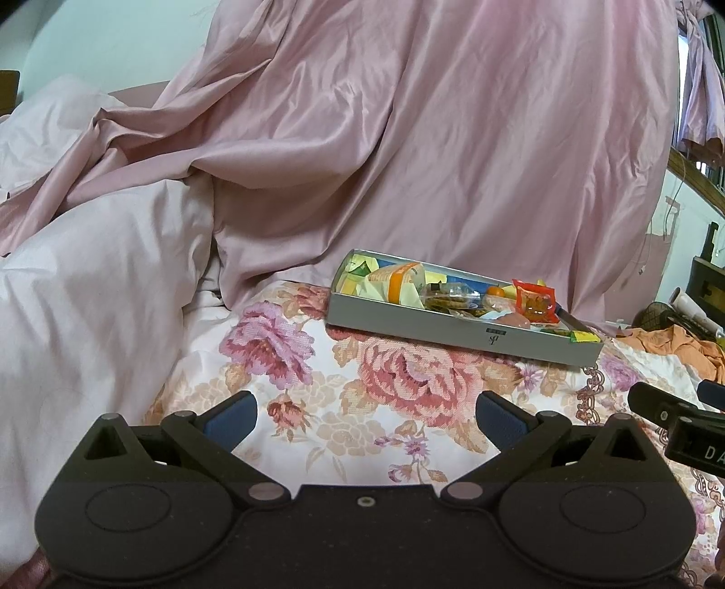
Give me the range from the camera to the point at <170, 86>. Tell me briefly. Roughly 0.388 m from the viewpoint.
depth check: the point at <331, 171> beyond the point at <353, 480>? Yes.
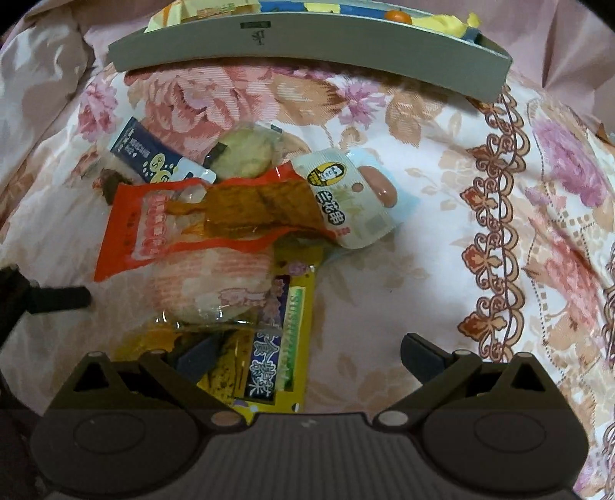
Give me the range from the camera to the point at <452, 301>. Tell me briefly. Roughly 0.158 m from the viewpoint.
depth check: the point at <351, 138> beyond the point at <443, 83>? Yes.
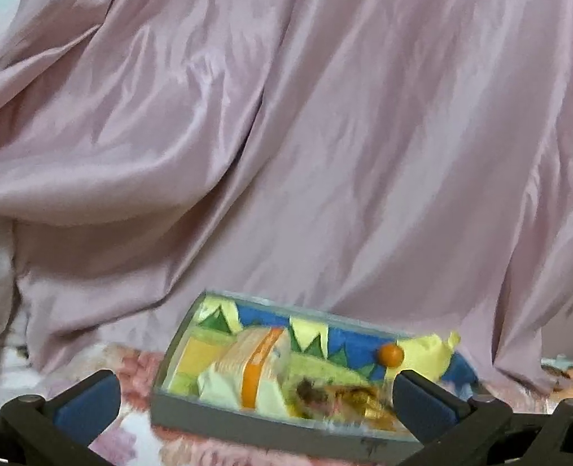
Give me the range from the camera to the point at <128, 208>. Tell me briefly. Roughly 0.357 m from the viewpoint.
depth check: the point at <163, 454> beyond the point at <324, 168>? No.
